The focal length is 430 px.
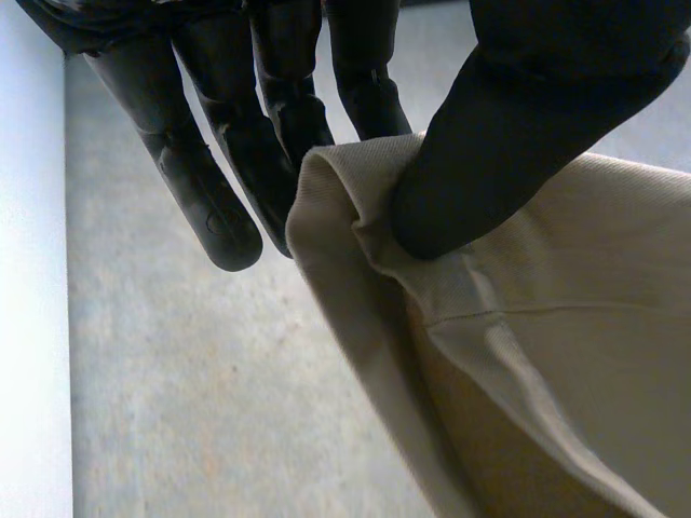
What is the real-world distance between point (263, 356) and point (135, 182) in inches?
20.34

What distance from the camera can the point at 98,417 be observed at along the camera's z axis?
2.453ft

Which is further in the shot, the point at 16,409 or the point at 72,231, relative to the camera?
the point at 72,231

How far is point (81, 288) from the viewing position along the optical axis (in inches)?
33.59

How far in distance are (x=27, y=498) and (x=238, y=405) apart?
317 mm

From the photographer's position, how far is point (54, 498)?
64.6 centimetres

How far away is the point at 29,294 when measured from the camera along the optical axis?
728 mm

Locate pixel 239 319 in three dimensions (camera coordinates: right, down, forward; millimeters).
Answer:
(-213, 114, 843)

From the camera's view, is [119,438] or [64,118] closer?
[119,438]

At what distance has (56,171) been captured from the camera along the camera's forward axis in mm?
935

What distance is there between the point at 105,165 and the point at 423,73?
85.9 cm

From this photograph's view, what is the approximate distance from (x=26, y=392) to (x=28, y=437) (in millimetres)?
68

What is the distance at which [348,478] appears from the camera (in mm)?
725

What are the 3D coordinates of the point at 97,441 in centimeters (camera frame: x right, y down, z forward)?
(-43.2, 31.2, 72.9)

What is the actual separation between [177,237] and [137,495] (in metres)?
0.492

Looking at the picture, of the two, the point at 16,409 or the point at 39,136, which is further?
the point at 39,136

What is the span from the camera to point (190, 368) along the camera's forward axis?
797 millimetres

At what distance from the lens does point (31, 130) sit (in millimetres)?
881

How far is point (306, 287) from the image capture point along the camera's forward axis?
34.50 inches

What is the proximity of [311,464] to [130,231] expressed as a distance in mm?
614

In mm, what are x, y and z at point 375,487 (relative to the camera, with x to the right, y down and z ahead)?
(49, 385, 721)
